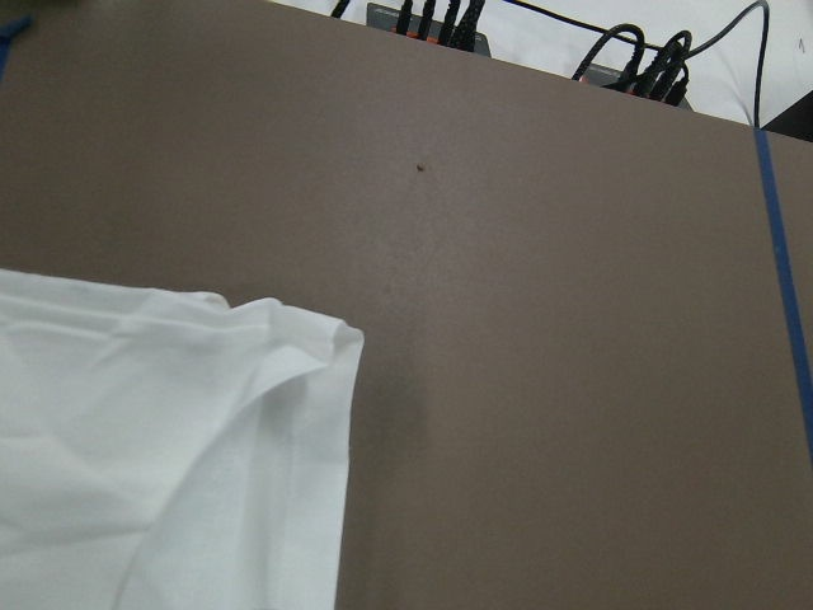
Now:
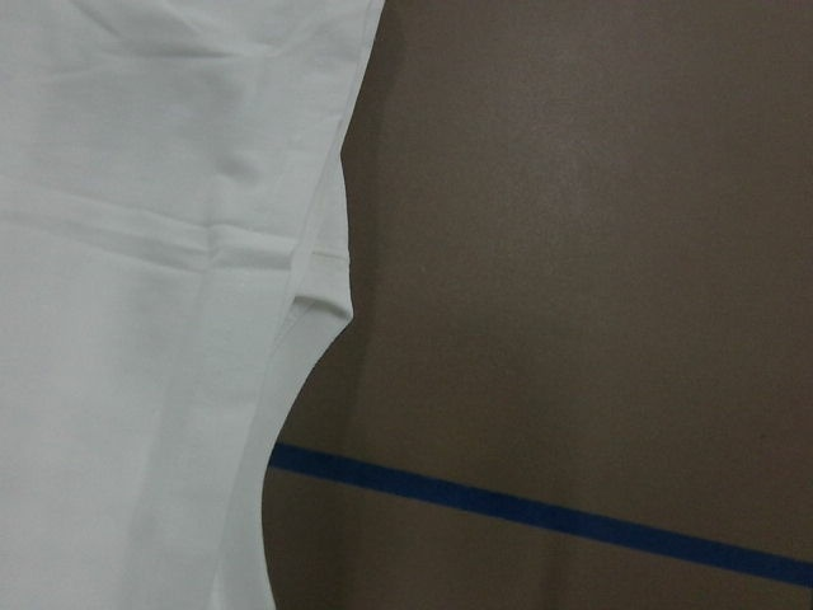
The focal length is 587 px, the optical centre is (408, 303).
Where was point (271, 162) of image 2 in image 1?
out of view
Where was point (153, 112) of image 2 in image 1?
out of view
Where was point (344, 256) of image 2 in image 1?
out of view
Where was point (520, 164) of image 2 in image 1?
[535, 573]
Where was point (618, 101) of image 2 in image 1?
[613, 465]
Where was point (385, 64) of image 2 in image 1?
[366, 475]
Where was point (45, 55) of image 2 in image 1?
out of view
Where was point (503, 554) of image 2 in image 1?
out of view
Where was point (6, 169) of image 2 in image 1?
out of view
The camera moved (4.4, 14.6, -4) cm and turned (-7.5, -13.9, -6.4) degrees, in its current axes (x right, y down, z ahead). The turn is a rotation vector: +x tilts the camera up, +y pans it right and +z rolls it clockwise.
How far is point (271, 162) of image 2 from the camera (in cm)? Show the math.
Same point in image 1: out of view, so can't triangulate
Depth ≈ 25.3 cm
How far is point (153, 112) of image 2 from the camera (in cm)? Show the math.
Same point in image 1: out of view, so can't triangulate
Depth ≈ 25.2 cm
